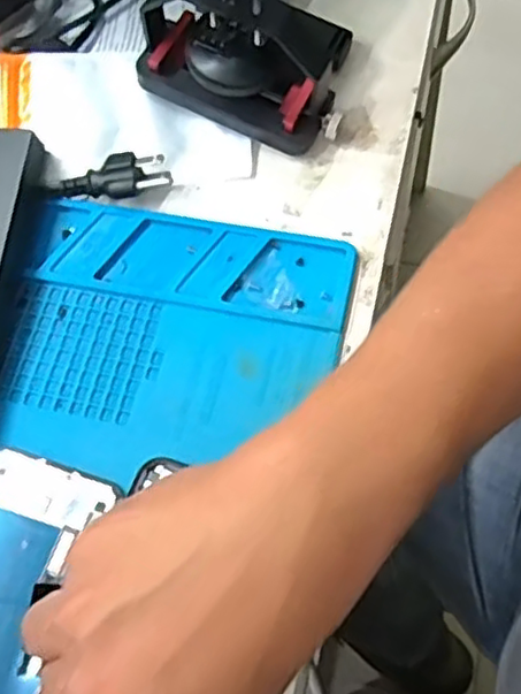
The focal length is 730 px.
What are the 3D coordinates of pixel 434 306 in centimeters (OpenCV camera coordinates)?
(6.6, -1.6, 27.5)

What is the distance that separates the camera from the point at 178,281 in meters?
0.391

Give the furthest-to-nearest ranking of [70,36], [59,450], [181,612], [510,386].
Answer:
[70,36] > [59,450] > [510,386] > [181,612]

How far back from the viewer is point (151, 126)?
427 mm

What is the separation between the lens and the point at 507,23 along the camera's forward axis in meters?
1.321

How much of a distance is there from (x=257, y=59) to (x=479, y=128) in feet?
3.307

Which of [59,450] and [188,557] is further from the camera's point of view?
[59,450]

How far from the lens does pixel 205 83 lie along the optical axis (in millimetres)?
385

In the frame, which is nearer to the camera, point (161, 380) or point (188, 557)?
point (188, 557)

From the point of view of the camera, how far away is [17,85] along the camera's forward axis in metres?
0.429

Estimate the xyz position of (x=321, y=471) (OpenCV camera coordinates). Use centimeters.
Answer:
(2.1, 4.2, 25.5)

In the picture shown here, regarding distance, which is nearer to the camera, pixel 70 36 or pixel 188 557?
pixel 188 557

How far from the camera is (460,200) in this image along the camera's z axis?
1231mm

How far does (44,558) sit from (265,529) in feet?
0.488

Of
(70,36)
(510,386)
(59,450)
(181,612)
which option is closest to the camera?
(181,612)

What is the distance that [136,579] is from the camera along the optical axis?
0.833 ft

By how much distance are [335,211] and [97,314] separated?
0.462 ft

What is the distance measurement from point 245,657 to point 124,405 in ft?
0.527

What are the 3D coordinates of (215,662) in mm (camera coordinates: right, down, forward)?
(-14, 98, 244)

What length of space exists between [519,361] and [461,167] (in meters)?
1.061

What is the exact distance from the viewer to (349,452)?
25.7 cm

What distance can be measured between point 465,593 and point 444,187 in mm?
858

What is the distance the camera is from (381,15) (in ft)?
1.458
